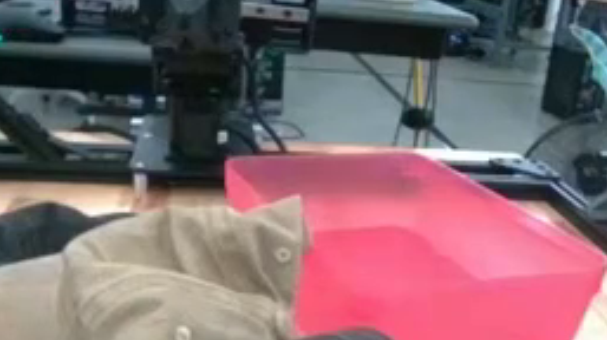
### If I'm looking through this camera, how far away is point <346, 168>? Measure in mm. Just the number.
670

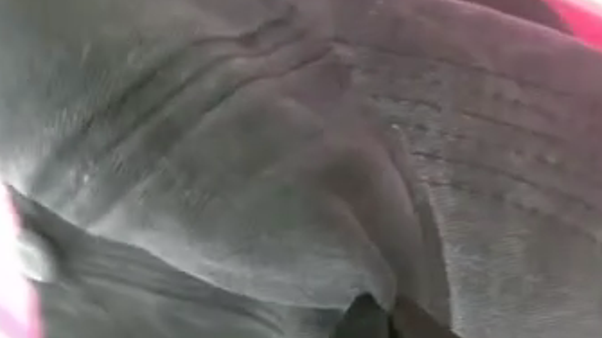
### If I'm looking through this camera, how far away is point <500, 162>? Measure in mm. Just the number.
132

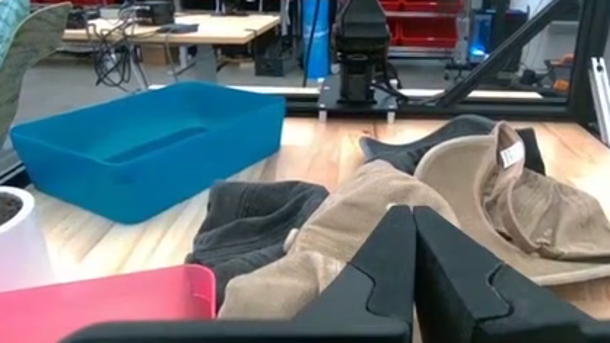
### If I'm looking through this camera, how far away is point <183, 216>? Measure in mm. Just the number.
490

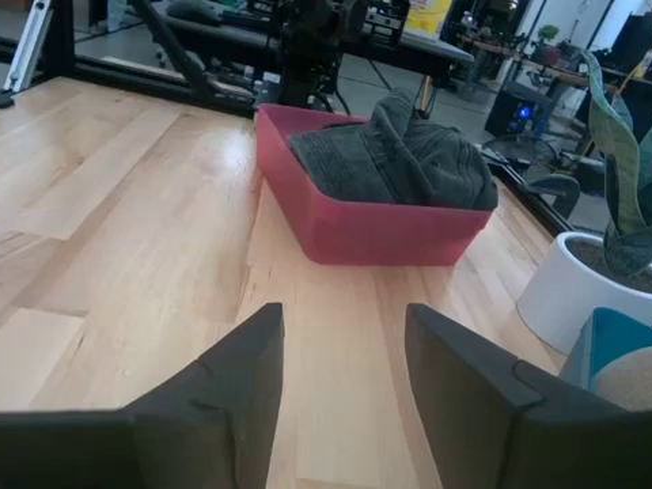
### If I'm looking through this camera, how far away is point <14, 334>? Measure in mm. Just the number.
247

